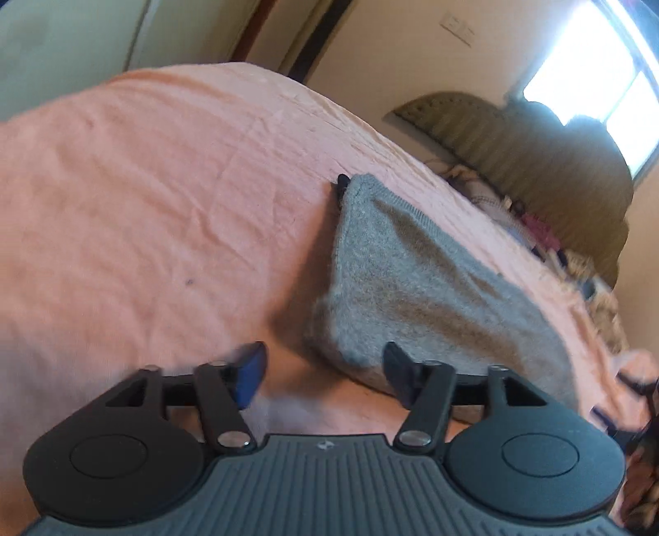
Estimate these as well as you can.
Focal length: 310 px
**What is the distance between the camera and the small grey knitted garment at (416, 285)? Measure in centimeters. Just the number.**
23.5

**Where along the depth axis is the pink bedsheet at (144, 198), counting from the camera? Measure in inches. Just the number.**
6.9

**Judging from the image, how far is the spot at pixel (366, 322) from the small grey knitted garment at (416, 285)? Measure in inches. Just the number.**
2.8

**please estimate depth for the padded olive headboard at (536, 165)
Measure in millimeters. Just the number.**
1215

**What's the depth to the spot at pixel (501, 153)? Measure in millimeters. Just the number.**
1222

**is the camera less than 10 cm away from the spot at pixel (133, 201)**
Nope.

